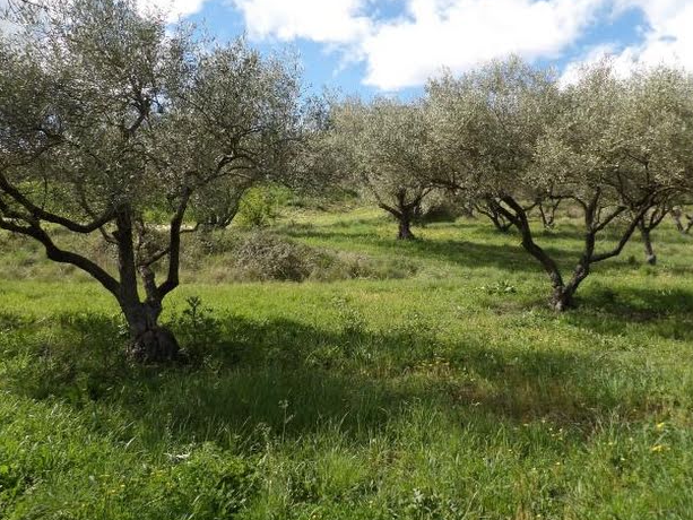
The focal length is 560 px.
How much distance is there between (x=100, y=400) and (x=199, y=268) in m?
16.6

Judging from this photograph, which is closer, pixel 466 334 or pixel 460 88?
pixel 466 334

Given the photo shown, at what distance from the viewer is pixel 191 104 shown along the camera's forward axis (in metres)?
11.1

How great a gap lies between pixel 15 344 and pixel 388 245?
21.5 metres

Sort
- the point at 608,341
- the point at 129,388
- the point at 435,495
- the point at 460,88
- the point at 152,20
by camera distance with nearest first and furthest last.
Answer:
the point at 435,495
the point at 129,388
the point at 152,20
the point at 608,341
the point at 460,88

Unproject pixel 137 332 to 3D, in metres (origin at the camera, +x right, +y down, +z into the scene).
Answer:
(-4.27, 1.48, 11.36)

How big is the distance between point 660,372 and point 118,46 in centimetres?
1155

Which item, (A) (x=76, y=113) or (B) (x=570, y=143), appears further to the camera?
(B) (x=570, y=143)

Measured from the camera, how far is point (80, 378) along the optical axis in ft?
30.6

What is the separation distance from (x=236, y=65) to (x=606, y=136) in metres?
11.0

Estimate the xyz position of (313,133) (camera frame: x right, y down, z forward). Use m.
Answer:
(-0.78, -2.97, 13.11)

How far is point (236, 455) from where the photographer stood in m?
6.62

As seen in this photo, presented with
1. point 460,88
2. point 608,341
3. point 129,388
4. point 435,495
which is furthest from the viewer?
point 460,88

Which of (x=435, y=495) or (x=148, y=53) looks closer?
(x=435, y=495)

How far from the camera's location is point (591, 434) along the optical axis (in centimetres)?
723

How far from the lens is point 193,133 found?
36.6 feet

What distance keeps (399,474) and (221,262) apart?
20.0m

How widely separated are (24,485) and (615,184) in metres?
17.8

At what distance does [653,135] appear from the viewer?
16.1 m

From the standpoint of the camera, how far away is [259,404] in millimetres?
8051

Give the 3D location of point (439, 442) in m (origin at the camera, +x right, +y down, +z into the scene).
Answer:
(1.11, 2.19, 6.84)

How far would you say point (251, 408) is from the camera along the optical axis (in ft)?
25.9

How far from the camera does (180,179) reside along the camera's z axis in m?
10.9
